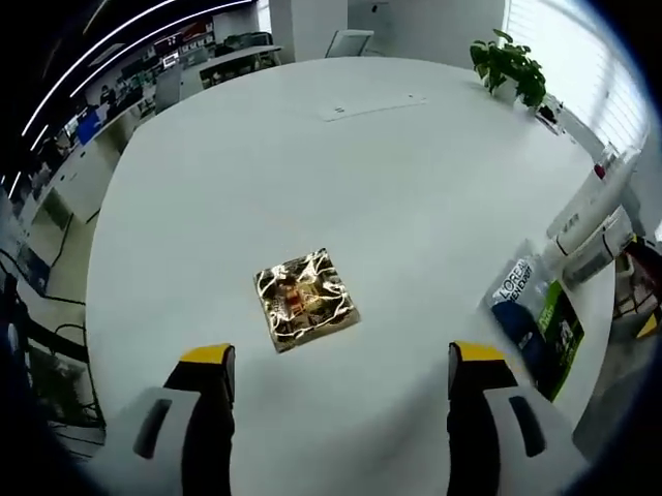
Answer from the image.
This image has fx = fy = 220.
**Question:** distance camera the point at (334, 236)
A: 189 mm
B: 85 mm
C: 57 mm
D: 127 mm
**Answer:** A

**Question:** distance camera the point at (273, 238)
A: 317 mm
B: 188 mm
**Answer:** B

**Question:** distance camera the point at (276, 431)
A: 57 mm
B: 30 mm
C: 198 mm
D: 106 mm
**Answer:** D

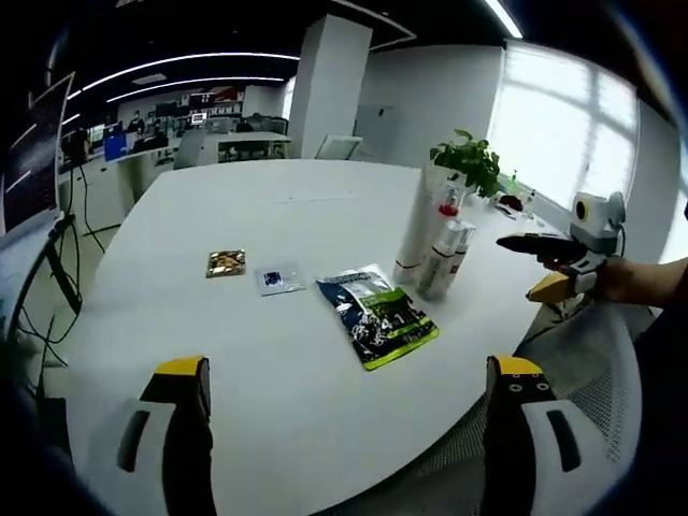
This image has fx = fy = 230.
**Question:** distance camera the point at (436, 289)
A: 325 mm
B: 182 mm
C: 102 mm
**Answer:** A

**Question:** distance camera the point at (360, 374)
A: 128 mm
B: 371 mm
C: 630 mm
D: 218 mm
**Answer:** D

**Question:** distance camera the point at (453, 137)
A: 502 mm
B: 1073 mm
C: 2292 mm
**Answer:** C

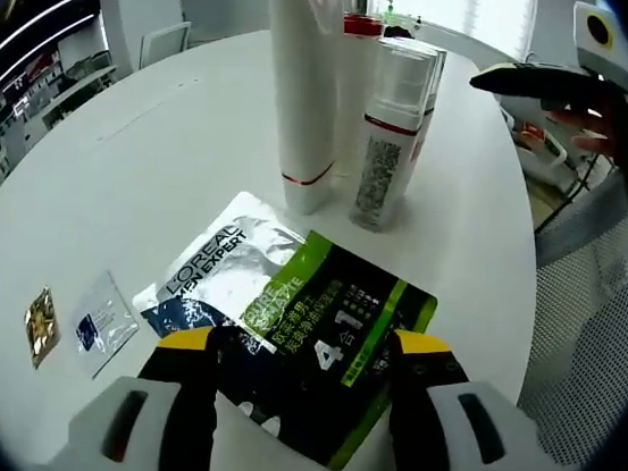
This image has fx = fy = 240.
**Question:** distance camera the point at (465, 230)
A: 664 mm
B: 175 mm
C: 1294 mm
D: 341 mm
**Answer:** B

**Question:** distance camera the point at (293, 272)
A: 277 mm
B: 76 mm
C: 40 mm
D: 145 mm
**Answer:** D

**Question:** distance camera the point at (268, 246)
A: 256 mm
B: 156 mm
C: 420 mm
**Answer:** B

